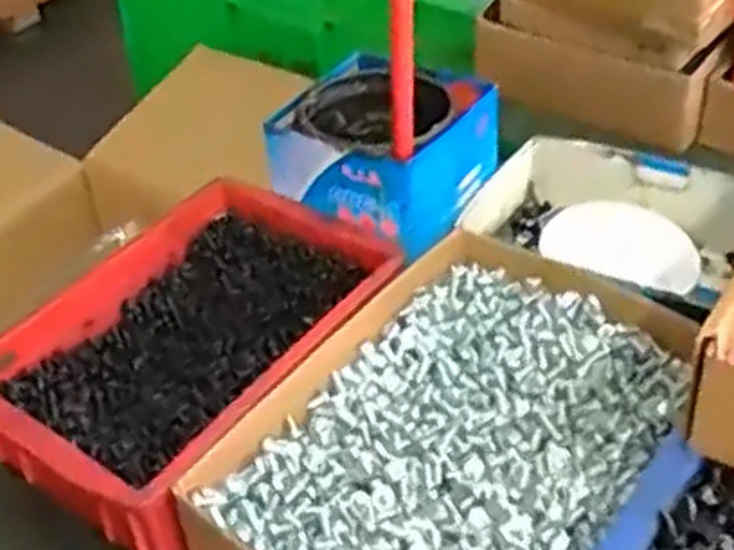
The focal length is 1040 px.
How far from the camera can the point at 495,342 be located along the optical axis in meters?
0.509

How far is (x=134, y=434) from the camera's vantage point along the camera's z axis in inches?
18.78

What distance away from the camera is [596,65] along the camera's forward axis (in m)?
0.705

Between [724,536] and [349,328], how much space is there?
18.8 centimetres

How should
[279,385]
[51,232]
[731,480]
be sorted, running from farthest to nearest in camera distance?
[51,232], [279,385], [731,480]

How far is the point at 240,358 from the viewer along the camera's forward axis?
0.515 m

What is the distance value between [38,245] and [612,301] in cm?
61.9

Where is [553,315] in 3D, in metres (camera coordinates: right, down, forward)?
(0.090, 0.020, 0.511)

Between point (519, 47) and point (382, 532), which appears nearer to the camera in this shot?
point (382, 532)

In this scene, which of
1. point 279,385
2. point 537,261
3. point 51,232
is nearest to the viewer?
point 279,385

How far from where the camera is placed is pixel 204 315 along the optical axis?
1.791ft

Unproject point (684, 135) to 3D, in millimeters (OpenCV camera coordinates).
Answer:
(211, -93, 700)

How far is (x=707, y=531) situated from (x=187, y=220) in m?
0.316

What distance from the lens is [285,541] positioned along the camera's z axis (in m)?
0.425

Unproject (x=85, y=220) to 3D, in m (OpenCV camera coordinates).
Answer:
(-0.266, -0.052, 0.964)

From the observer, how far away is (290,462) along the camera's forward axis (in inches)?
17.85

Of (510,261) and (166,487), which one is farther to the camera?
(510,261)

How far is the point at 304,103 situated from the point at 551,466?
0.240 metres

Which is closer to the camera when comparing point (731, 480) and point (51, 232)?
point (731, 480)

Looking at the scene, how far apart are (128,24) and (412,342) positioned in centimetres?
101.9

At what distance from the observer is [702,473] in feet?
1.292

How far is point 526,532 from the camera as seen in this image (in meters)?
0.421

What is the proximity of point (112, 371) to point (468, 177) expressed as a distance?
214 millimetres
